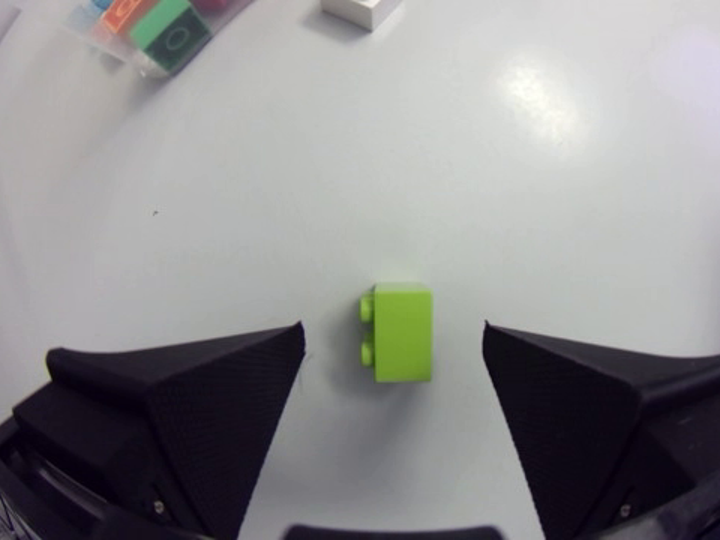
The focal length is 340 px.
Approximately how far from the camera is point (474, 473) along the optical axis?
142 millimetres

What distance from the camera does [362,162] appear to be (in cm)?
13.7

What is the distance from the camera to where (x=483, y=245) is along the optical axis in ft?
0.444

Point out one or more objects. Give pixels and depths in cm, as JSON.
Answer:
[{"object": "green brick", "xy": [405, 333], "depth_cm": 11.1}]

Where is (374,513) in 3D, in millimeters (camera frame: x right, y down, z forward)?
(4, 129, 147)

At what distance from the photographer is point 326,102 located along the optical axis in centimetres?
13.7

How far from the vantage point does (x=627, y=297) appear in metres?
0.131

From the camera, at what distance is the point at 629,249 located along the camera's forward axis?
0.130 metres

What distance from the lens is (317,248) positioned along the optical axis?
0.140 metres

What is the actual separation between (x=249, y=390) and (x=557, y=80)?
7.11 inches

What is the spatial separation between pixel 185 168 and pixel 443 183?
0.120 meters

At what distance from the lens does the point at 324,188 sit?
0.456ft

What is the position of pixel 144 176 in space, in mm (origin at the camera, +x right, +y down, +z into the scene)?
(-112, -45, 145)

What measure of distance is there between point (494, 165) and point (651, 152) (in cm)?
10.1

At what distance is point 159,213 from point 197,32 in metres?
0.094
